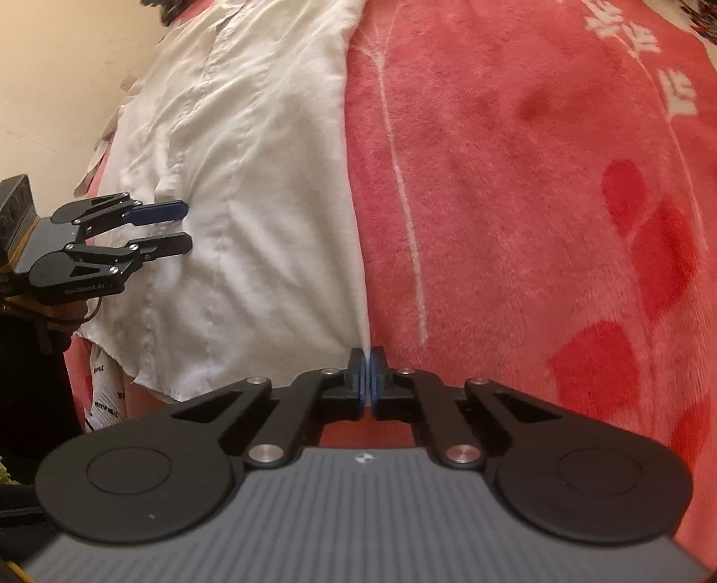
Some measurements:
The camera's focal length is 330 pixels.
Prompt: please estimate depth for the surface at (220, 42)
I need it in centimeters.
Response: The surface at (220, 42) is at a depth of 29.5 cm.

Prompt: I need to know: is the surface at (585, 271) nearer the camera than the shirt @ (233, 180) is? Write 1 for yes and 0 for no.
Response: 1

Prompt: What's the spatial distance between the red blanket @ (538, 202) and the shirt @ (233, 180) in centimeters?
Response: Taking depth into account, the red blanket @ (538, 202) and the shirt @ (233, 180) are 18.9 cm apart.

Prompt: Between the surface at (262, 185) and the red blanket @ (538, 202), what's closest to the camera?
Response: Of the surface at (262, 185) and the red blanket @ (538, 202), nearest the camera position is the red blanket @ (538, 202).

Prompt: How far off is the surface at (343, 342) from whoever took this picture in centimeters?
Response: Relative to the camera, the surface at (343, 342) sits at a depth of 14.5 cm.

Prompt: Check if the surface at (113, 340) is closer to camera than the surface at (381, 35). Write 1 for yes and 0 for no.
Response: 0

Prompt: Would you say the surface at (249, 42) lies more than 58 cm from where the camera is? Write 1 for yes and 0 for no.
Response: 0

